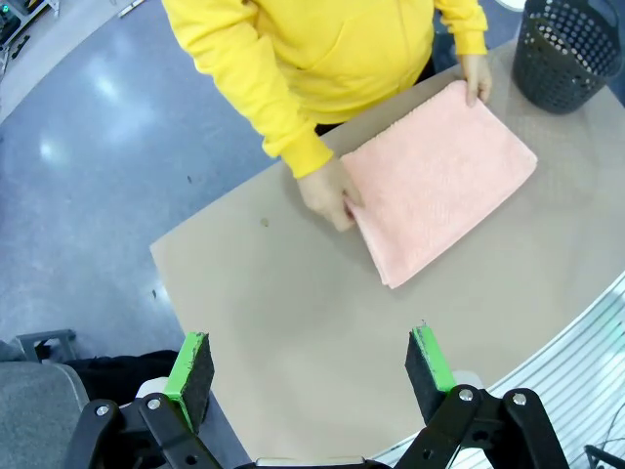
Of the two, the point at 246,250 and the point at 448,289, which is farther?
the point at 246,250

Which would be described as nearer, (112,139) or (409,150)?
(409,150)

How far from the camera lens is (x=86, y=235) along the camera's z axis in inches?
72.00

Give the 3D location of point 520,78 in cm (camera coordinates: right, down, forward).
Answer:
(46.8, -36.2, 64.2)

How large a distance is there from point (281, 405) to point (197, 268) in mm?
322

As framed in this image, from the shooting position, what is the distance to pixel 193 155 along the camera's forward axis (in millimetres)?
1798

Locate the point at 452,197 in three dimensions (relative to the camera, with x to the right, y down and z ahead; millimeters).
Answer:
(259, -77, 614)

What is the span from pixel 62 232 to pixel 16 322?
2.612 feet

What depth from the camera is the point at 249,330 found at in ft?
2.166

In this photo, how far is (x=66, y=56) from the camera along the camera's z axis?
230.5cm

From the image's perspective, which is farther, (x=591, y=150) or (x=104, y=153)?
(x=104, y=153)

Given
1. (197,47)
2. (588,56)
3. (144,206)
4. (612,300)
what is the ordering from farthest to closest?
1. (144,206)
2. (612,300)
3. (588,56)
4. (197,47)

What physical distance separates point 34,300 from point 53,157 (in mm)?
1022

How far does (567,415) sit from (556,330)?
0.989ft

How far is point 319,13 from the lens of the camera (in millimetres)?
471

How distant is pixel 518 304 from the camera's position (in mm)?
584

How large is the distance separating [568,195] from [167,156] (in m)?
1.858

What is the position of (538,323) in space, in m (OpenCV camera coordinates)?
(0.432, 0.160, 0.567)

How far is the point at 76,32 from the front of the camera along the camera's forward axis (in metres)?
2.244

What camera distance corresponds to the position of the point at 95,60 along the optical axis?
2188 millimetres

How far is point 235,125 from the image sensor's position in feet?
5.881

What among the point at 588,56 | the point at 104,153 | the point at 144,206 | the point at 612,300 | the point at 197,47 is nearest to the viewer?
the point at 197,47

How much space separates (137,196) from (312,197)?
1595 millimetres
